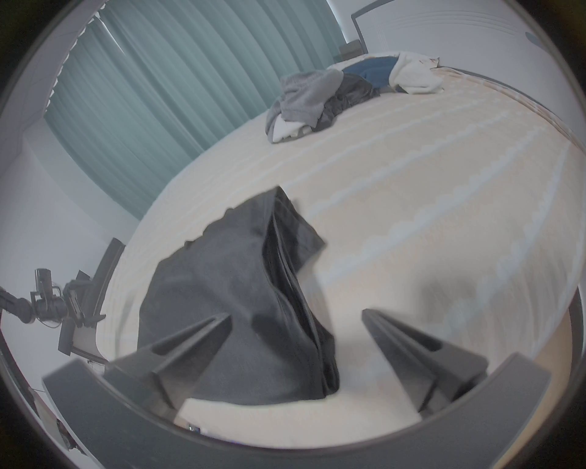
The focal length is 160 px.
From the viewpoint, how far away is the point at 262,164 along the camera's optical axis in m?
0.323

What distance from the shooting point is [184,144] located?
129.9 centimetres

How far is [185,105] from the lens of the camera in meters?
1.022

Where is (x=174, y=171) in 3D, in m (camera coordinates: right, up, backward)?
(-1.366, 0.729, -1.483)

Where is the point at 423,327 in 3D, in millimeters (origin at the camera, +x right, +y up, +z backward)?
(85, -60, -75)

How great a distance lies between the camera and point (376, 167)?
0.564 feet

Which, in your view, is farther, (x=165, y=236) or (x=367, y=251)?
(x=165, y=236)

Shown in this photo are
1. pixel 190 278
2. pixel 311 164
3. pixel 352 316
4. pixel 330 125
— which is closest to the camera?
pixel 352 316

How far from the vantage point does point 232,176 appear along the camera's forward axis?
0.369 metres

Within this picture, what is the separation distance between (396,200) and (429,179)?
5.1 cm

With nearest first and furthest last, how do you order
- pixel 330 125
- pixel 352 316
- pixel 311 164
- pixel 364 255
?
pixel 352 316, pixel 364 255, pixel 311 164, pixel 330 125

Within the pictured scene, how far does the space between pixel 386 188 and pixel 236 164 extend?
1.330 ft

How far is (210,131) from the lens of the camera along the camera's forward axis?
4.161 ft

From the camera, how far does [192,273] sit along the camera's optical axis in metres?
0.175

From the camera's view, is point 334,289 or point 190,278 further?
point 190,278

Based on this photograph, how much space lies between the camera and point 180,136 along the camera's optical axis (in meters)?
1.229

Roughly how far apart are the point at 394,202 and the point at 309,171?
0.134m

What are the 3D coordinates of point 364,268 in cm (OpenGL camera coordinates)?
(5.7, -2.7, -11.7)

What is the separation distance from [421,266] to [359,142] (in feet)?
0.687

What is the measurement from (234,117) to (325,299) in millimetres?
1691

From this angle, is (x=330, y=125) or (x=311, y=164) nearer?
(x=311, y=164)

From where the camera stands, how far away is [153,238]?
447 millimetres

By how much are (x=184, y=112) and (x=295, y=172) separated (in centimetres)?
168.3
